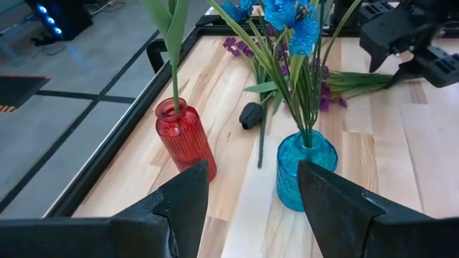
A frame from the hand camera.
**Moving the small dark bud toward the blue vase near (320, 154): is that a move to the left or to the right in this view?**
right

**is the claw on the right of the red vase near (179, 125)? True or false?**
True.

**Imagine the robot picked up the red vase near (179, 125) and placed it at the small dark bud. Would it have moved the object closer to the camera or farther from the camera?**
farther

